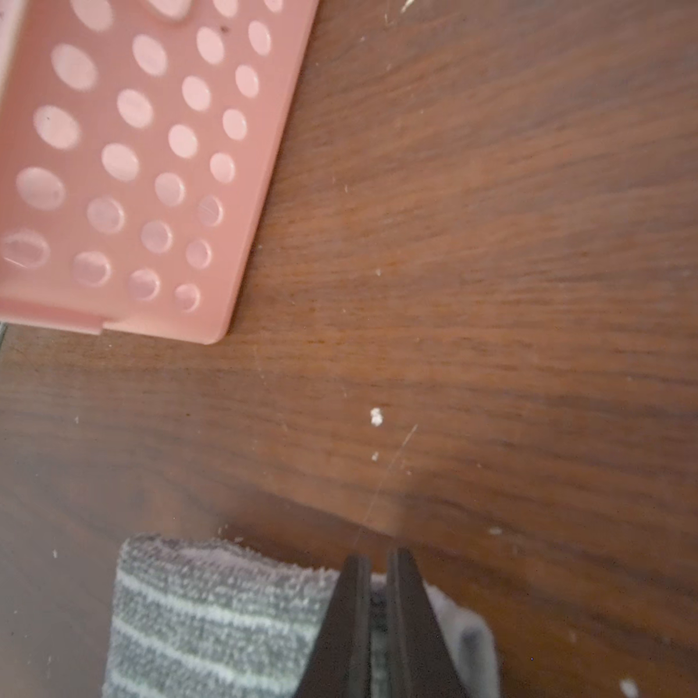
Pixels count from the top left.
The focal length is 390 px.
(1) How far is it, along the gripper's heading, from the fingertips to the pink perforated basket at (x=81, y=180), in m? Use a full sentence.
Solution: The forward distance from the fingertips along the tool axis to the pink perforated basket at (x=81, y=180) is 0.054 m.
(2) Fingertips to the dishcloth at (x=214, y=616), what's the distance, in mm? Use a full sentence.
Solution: Measured from the fingertips, the dishcloth at (x=214, y=616) is 52 mm away.
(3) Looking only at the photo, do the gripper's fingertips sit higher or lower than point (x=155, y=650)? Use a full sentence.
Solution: In the photo, the gripper's fingertips appear higher than point (x=155, y=650).
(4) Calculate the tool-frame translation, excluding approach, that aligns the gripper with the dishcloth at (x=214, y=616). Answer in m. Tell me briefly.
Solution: You'd move 0.043 m left and 0.028 m down.
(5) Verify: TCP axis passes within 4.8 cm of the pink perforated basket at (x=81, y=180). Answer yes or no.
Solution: No
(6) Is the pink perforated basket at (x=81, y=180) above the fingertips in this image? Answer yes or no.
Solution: Yes.
